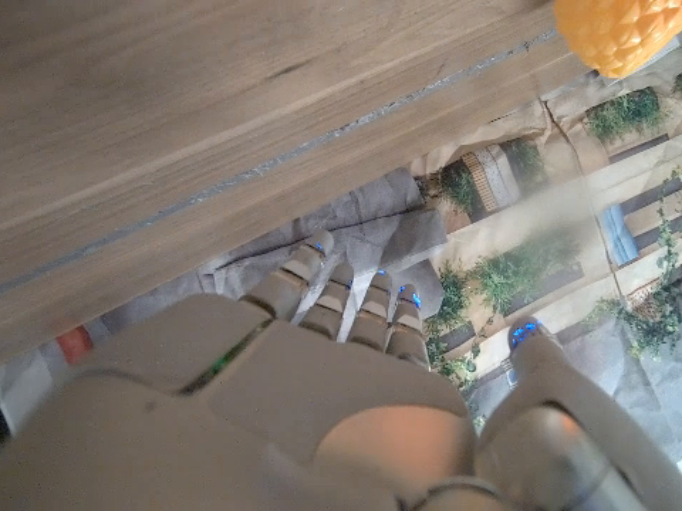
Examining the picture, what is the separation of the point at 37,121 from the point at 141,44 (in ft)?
0.218

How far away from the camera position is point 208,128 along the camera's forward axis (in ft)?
0.821

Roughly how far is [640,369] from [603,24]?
2.271ft

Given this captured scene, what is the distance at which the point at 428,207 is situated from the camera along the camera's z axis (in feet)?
2.038

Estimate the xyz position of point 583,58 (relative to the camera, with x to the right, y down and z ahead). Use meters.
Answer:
(0.219, -0.165, 0.263)

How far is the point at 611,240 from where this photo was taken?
0.628m

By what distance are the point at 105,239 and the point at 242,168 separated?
0.142m

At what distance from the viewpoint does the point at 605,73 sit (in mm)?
255

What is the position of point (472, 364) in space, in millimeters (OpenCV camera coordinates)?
(259, 197, 583)

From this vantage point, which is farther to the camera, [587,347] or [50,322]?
[587,347]

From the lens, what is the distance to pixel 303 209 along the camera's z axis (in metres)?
0.564

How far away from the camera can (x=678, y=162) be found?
2.141 ft

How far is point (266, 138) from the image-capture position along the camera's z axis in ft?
0.980

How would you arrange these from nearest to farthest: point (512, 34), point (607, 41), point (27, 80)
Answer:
point (27, 80)
point (607, 41)
point (512, 34)

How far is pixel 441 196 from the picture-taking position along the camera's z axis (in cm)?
62.2

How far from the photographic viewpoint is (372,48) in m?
0.248

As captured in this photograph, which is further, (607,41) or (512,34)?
(512,34)

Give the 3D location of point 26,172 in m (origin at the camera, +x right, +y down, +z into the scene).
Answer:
(-0.179, -0.044, 0.216)

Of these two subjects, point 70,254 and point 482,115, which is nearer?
point 70,254

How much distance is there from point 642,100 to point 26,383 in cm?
131.5

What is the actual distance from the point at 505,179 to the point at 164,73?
2.061ft

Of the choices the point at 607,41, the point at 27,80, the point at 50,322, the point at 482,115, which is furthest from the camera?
the point at 482,115

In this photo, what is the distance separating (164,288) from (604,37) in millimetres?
653
